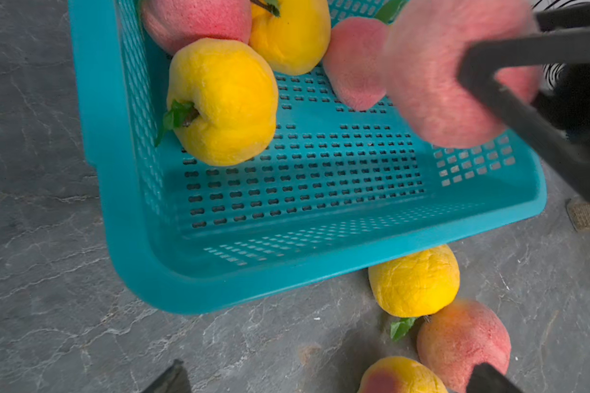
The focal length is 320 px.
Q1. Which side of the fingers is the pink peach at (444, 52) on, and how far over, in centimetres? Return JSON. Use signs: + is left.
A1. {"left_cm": -5.2}

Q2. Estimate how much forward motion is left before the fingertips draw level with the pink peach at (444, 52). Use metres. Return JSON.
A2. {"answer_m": 0.094}

